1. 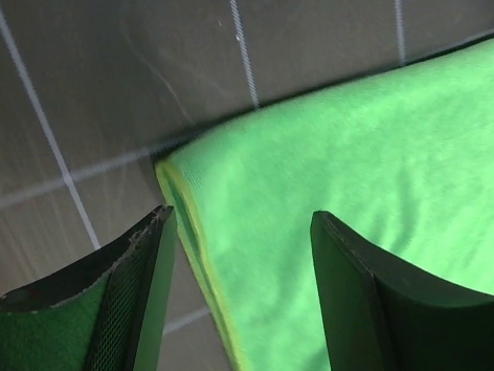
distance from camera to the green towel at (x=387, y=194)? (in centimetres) 27.5 centimetres
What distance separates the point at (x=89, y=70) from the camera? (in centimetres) 18.8 centimetres
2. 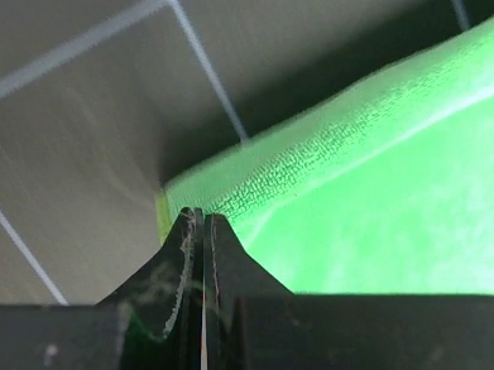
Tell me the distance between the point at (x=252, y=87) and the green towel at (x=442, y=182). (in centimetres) 9.7 centimetres
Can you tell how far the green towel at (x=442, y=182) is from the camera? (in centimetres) 22.7 centimetres
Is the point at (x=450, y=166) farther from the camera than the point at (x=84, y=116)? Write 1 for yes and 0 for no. 1
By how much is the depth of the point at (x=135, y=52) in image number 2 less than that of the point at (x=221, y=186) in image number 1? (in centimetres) 3.5 centimetres
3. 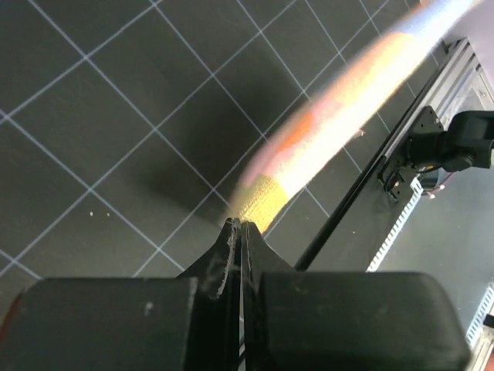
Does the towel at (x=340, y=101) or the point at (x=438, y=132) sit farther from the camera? the point at (x=438, y=132)
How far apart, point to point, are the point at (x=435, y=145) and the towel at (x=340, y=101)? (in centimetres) 44.8 centimetres
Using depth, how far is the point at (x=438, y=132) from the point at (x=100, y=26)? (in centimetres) 54.0 centimetres
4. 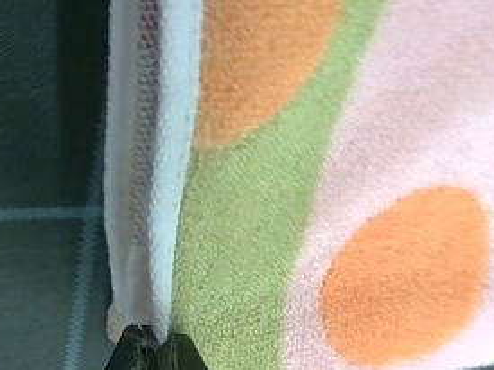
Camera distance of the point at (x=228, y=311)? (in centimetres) 15.3 centimetres
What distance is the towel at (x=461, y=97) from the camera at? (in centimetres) 14.9 centimetres
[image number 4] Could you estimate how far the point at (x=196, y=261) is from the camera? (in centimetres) 14.3 centimetres
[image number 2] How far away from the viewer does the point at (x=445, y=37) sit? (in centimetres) 21.0 centimetres
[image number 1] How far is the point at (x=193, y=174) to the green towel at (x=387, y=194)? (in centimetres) 14.0 centimetres
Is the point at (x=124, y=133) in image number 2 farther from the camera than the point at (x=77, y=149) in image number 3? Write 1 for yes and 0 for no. 0
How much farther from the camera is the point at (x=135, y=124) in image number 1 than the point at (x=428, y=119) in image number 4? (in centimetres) 5.5 centimetres
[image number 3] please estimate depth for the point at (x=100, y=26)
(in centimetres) 34.7 centimetres
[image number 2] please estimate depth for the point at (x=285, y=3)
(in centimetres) 19.2 centimetres
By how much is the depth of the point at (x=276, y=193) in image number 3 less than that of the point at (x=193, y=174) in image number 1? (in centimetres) 5.8 centimetres
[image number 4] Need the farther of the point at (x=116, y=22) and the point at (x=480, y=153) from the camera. the point at (x=480, y=153)
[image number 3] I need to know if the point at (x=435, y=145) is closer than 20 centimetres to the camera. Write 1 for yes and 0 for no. 0
